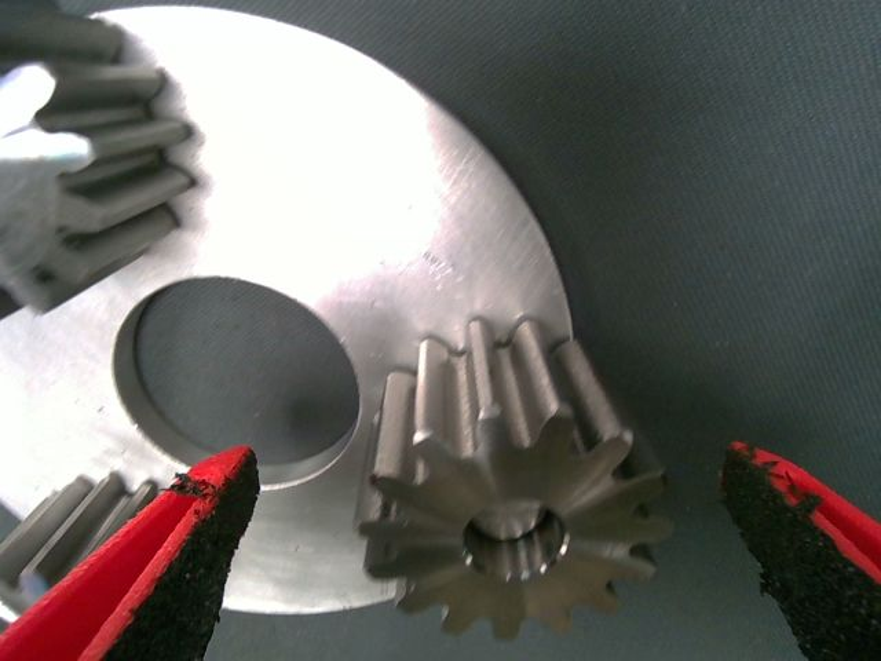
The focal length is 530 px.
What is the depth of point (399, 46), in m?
0.09
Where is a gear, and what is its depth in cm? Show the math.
Pixel: (505, 517)
Opposite edges: (488, 327), (528, 615)
Span in pixels = √((528 − 488)² + (615 − 327)²) = 291 px
Actual span ≈ 5.2 cm
Distance = focal length × actual span / span in pixels = 530 × 5.2 / 291 = 9.5 cm
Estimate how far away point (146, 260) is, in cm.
9.7
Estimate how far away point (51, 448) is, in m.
0.12
